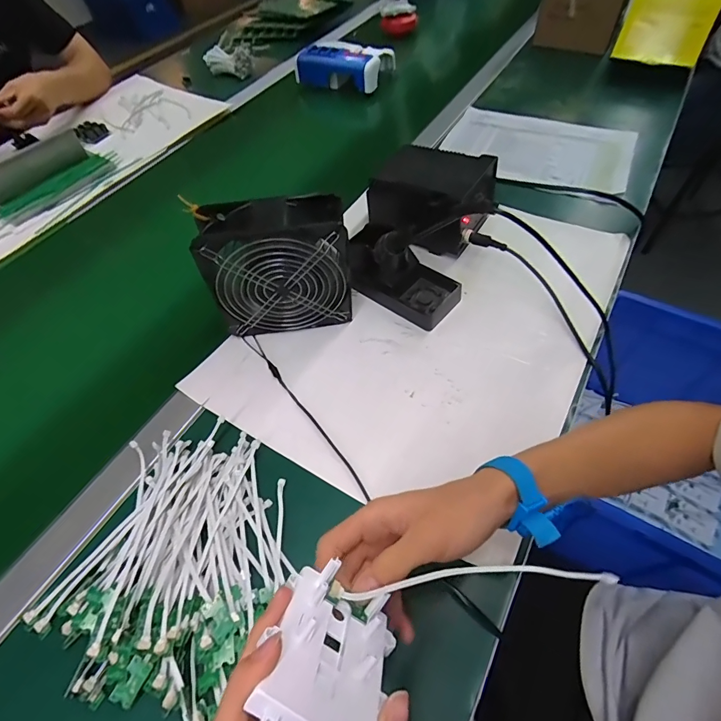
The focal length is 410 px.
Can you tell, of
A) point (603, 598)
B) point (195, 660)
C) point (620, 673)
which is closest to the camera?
point (195, 660)

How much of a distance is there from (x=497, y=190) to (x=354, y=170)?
44.4 centimetres

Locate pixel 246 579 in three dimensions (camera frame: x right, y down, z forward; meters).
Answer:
(-0.097, 0.187, 0.347)

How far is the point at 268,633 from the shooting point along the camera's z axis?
199 mm

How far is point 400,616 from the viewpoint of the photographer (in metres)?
0.28

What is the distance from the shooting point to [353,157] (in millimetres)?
918

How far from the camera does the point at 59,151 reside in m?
0.71

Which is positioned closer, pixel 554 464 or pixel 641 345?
pixel 554 464

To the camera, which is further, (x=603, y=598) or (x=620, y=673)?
(x=603, y=598)

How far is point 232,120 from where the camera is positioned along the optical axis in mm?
865

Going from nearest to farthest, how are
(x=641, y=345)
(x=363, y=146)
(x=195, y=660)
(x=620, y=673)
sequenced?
(x=195, y=660) < (x=620, y=673) < (x=641, y=345) < (x=363, y=146)

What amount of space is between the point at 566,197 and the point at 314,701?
0.62 metres

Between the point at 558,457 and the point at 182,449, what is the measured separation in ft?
1.12

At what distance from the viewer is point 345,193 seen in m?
0.97

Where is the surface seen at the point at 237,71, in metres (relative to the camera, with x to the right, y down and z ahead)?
(-0.272, -0.642, 0.904)

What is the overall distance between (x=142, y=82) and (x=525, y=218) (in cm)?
93.0

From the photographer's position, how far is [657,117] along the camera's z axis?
2.387 ft

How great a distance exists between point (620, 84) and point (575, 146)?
0.14m

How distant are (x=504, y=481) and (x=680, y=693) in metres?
0.24

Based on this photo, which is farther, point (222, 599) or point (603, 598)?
point (603, 598)

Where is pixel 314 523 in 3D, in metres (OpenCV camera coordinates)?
(-0.043, 0.152, 0.381)

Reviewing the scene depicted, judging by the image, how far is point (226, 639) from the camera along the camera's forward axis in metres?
0.32

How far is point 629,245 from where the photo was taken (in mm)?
527
